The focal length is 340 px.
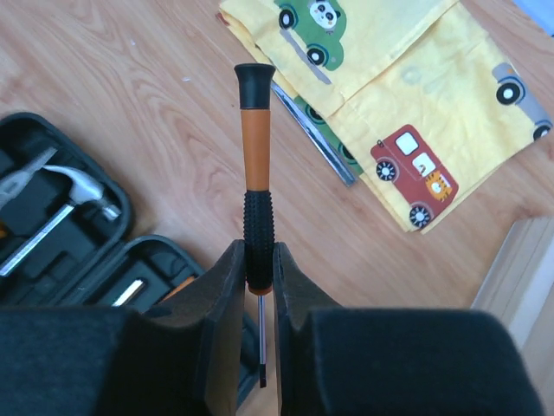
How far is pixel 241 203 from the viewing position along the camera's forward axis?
29.9 centimetres

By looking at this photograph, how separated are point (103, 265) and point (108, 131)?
0.411 ft

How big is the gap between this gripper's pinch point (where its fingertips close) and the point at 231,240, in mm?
149

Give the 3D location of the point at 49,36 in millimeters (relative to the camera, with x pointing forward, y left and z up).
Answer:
(320, 216, 162)

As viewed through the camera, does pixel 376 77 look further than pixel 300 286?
Yes

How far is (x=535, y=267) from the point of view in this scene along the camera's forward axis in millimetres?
245

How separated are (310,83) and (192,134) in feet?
0.385

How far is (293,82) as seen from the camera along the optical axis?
0.308 m

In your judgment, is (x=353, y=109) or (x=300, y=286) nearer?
(x=300, y=286)

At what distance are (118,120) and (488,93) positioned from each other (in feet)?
1.111

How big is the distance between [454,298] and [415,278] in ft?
0.123

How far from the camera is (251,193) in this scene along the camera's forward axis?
137 mm

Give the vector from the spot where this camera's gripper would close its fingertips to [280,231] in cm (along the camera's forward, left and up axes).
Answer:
(14.7, -1.2, -0.3)

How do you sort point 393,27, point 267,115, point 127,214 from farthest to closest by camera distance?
point 393,27 > point 127,214 > point 267,115

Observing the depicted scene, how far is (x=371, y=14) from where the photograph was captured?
0.316m

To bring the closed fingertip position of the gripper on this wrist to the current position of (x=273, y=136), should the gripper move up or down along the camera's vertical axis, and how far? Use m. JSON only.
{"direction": "up", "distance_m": 0.083}

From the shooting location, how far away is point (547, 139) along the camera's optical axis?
31.4 cm

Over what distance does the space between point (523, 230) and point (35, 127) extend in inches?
16.64

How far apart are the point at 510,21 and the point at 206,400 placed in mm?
432

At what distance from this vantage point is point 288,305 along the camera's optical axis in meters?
0.080

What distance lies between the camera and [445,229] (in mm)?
298

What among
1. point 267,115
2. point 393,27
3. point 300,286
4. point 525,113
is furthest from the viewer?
point 393,27

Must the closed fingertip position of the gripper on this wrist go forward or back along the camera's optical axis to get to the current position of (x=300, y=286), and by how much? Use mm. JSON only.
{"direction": "back", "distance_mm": 55}

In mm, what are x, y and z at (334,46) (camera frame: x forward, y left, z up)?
(314, -56, 149)

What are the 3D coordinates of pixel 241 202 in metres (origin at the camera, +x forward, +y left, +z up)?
(0.299, 0.030, 0.003)

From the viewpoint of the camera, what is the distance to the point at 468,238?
29.7 cm
